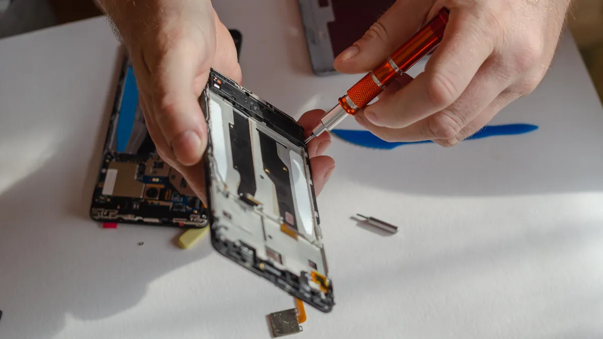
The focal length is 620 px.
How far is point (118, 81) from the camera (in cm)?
52.2
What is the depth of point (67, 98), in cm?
52.0
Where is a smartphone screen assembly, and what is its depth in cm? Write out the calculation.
Location: (263, 193)
Endpoints: (212, 70), (320, 311)
Size in pixels = √((320 − 212)² + (311 − 70)²) = 264 px
Actual size ≈ 15.0 cm
Distance from the camera = focal length × actual size / size in pixels = 620 × 15.0 / 264 = 35.2 cm
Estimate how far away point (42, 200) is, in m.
0.48
